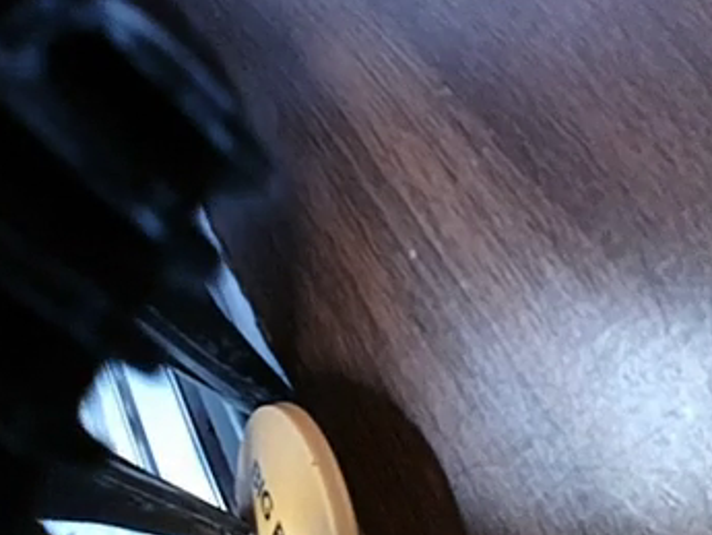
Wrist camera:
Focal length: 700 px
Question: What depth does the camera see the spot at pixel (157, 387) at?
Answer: Looks like 7 in.

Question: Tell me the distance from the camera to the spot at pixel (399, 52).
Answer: 5 in from the camera.

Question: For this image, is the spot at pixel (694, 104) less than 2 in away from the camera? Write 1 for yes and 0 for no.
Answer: 0

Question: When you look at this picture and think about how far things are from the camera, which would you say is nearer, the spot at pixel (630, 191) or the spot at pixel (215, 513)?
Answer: The spot at pixel (630, 191), it seems.

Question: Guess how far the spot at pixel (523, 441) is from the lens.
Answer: The spot at pixel (523, 441) sits about 4 in away.

